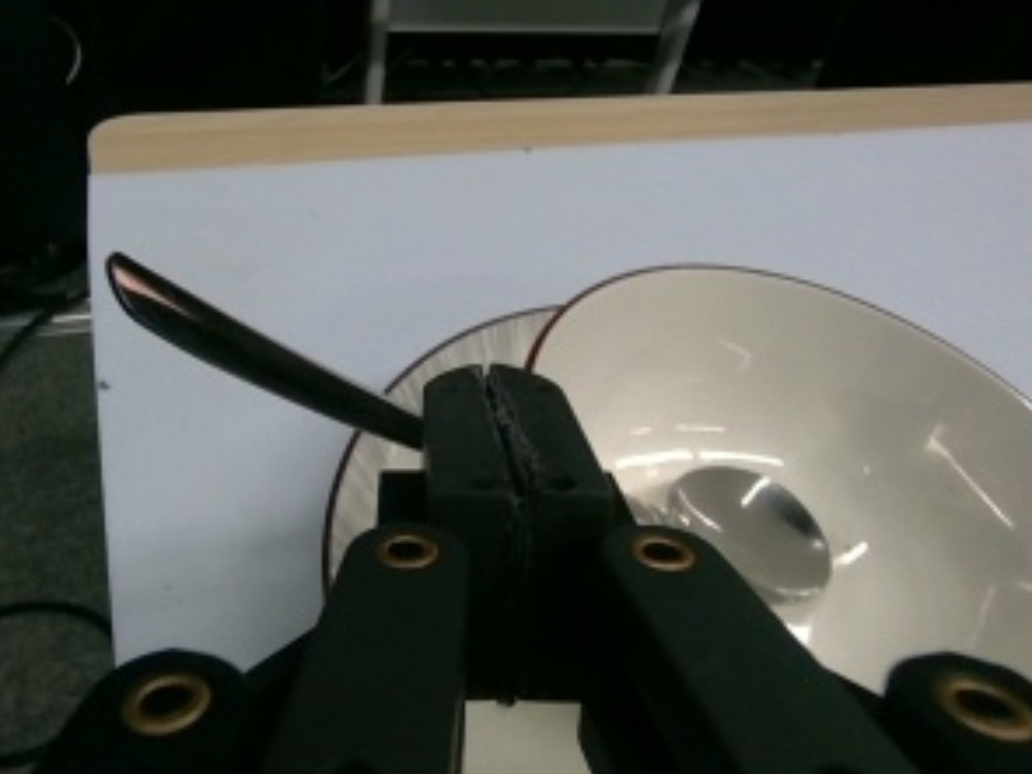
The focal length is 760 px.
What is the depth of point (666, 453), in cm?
18.8
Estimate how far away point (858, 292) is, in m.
0.322
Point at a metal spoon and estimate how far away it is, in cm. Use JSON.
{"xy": [732, 506], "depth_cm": 17.6}
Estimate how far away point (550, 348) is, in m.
0.158
